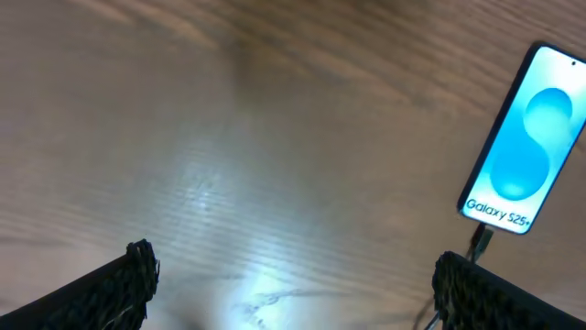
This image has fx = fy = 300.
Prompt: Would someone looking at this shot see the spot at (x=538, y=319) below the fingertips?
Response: yes

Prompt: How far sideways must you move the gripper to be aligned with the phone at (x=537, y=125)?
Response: 21.1cm right

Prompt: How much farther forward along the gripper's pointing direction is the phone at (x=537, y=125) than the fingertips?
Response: 17.4cm

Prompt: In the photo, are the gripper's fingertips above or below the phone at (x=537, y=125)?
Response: below

